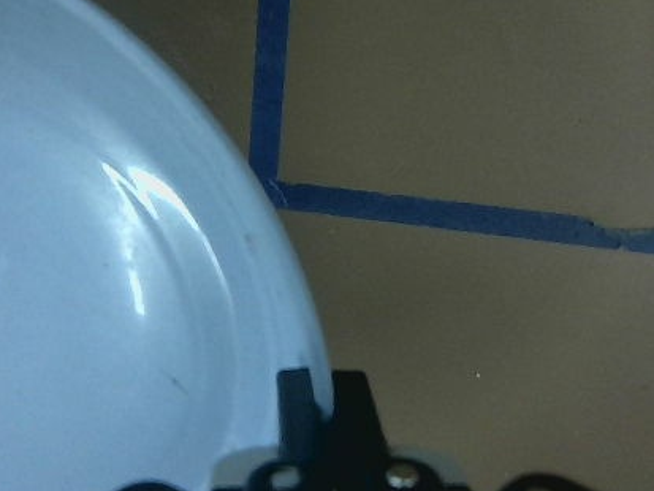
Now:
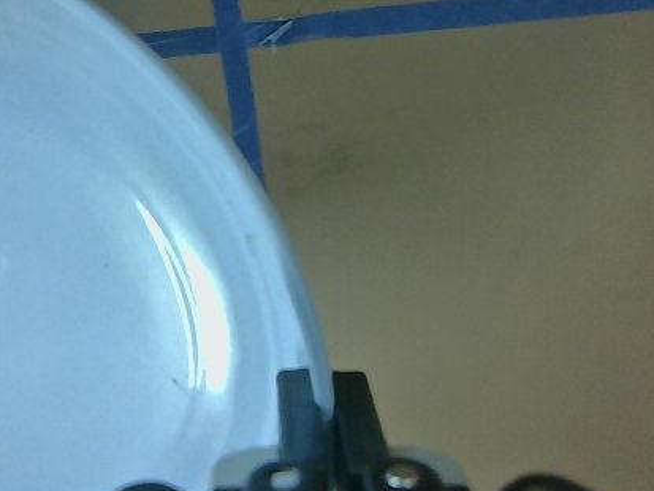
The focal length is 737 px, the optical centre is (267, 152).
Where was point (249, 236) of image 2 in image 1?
moved
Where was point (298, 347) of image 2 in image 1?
moved
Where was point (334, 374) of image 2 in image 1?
on the gripper
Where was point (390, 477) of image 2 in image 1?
on the gripper
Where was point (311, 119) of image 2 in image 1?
out of view
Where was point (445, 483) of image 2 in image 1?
on the gripper
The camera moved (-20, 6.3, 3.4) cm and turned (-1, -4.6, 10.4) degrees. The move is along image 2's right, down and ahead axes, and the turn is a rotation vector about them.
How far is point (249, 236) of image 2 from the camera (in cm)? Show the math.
Same point in image 1: it moved, so can't triangulate
Estimated depth ≈ 16.4 cm
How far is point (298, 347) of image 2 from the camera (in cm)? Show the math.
Same point in image 1: it moved, so can't triangulate
Estimated depth ≈ 16.1 cm
